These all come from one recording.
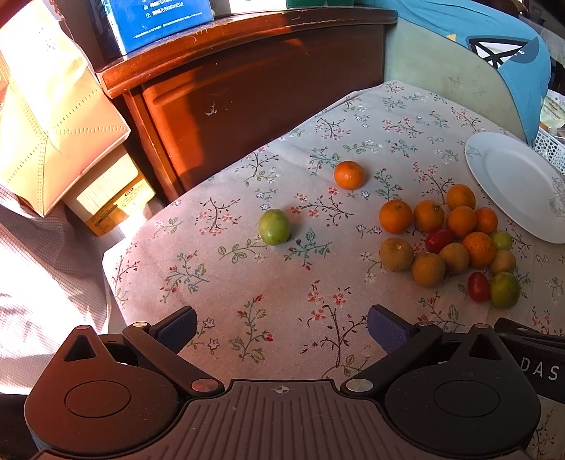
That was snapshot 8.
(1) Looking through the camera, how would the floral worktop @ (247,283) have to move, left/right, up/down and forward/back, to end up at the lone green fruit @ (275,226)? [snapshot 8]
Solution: 2.3 centimeters to the right / 4.7 centimeters up / 0.6 centimeters forward.
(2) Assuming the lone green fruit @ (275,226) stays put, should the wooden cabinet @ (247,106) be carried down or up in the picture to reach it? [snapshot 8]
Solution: Down.
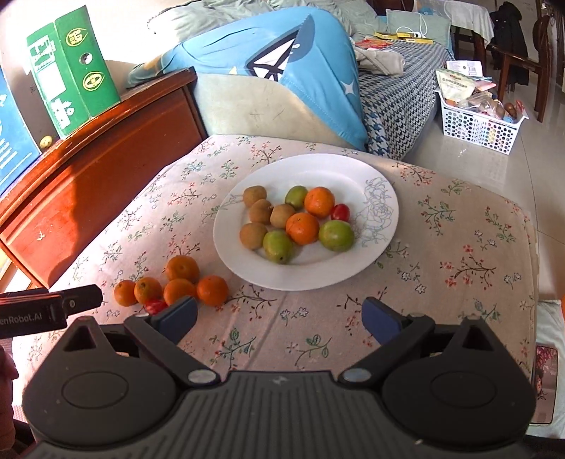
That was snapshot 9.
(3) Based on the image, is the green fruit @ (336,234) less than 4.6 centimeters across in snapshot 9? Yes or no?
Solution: Yes.
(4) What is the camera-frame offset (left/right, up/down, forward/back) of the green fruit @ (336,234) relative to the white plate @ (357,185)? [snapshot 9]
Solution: 4.2 centimeters to the left / 5.8 centimeters down / 6.7 centimeters back.
